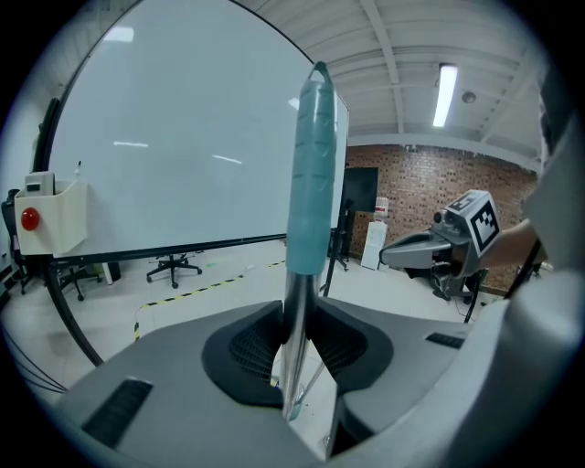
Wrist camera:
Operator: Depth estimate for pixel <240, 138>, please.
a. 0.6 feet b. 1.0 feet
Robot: b. 1.0 feet
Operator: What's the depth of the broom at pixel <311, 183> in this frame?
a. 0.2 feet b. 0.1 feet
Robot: a. 0.2 feet
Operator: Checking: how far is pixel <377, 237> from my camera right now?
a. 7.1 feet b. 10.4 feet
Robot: a. 7.1 feet
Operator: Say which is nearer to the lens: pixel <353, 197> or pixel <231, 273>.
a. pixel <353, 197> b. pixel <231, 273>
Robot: b. pixel <231, 273>
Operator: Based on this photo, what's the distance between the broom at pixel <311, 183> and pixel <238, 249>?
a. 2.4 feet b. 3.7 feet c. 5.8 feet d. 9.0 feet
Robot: d. 9.0 feet
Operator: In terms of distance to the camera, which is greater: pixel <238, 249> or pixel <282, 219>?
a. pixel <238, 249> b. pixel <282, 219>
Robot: a. pixel <238, 249>
